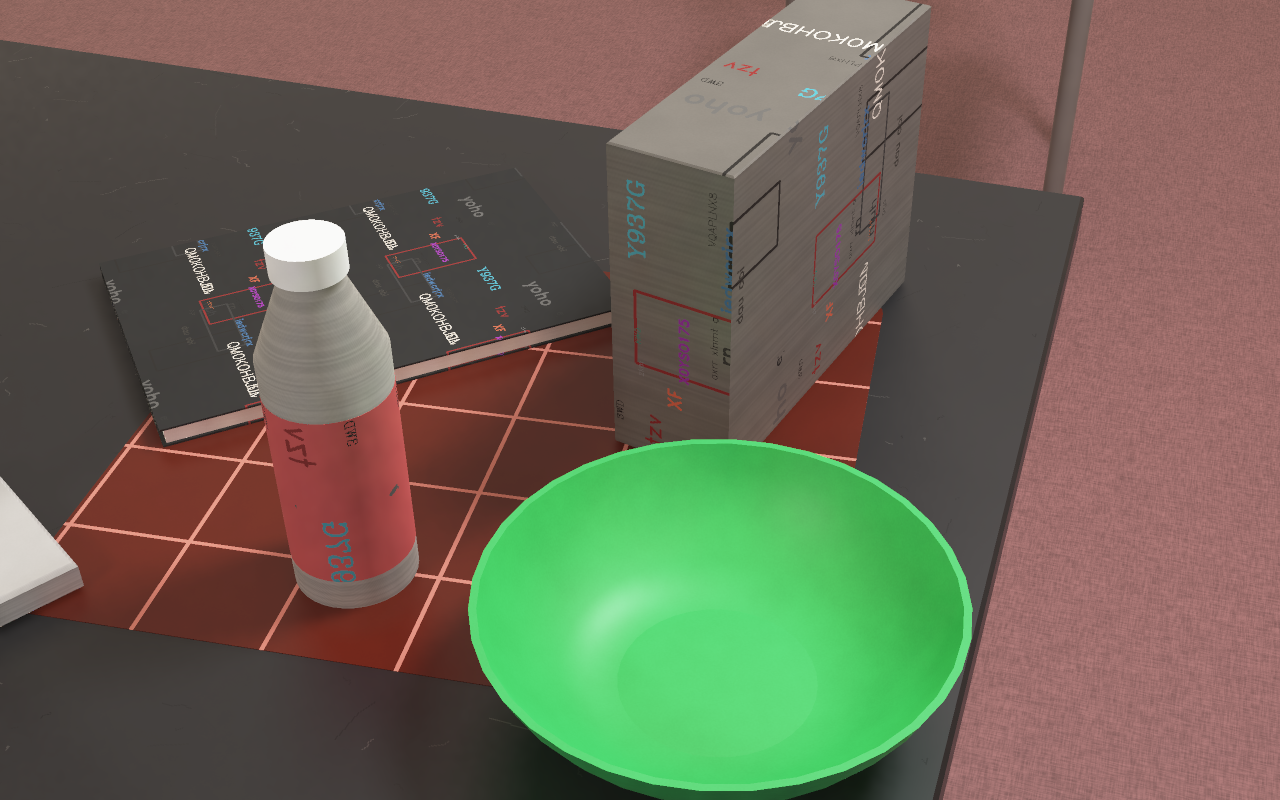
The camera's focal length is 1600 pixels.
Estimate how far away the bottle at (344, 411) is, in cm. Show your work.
Physical size: about 5.1 cm
Endpoints: (265, 422), (398, 404)
Size in the image = sqrt((398 - 265)^2 + (422 - 404)^2) = 134 px
Depth = focal length * physical size / size in the image = 1600 * 5.1 / 134 = 60.9 cm
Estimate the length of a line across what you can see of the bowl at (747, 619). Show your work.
Physical size: about 18.3 cm
Endpoints: (469, 619), (971, 619)
Size in the image = 971 - 469 = 502 px
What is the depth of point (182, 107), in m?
1.040
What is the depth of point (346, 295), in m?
0.596
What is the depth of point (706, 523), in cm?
66.9
